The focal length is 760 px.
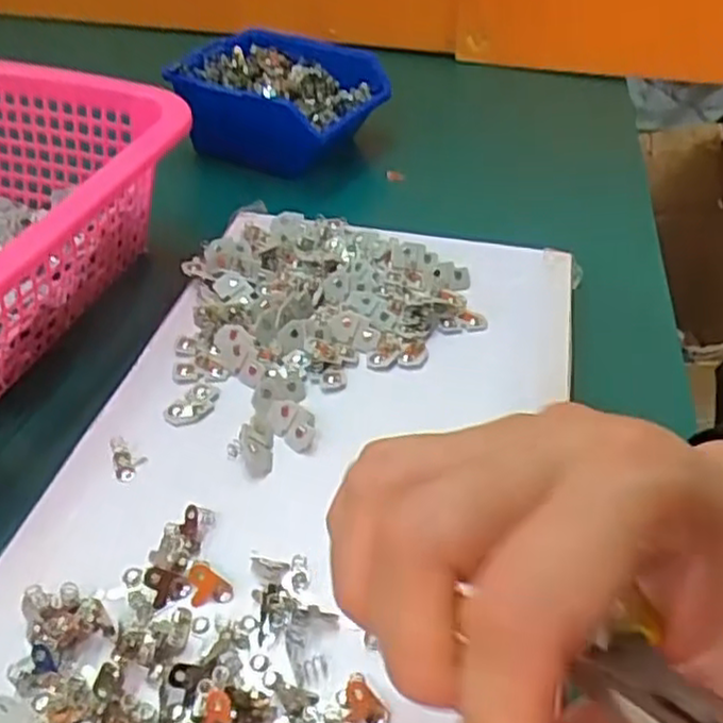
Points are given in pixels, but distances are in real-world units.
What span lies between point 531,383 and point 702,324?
0.95 metres

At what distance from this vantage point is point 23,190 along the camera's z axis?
49.4cm

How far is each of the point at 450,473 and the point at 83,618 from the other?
164mm

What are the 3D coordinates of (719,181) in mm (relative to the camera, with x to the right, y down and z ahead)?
(498, -251, 1056)

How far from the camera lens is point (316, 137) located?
51.2 centimetres

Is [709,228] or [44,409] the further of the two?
[709,228]

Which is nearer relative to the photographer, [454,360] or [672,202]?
[454,360]

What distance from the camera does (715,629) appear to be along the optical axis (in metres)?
0.15

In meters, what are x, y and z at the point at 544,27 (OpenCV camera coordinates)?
(0.186, -0.338, 0.768)

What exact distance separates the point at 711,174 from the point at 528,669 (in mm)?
1078

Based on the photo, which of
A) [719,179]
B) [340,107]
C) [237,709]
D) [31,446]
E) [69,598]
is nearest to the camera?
[237,709]

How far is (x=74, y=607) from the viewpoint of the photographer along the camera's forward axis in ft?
0.86

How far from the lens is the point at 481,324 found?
39.1 centimetres

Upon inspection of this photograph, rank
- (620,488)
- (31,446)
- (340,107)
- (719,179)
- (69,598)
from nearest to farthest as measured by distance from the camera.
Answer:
(620,488) → (69,598) → (31,446) → (340,107) → (719,179)

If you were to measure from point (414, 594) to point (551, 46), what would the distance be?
2.640 ft

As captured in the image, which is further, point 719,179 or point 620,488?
point 719,179

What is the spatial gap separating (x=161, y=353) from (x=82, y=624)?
0.477ft

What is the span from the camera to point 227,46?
1.881 feet

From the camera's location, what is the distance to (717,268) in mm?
1150

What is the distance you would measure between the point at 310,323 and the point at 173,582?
5.84 inches

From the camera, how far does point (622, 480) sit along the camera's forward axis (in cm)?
14.5

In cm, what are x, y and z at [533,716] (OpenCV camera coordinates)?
(2.9, 6.0, 12.9)

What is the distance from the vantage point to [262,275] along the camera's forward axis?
408 mm
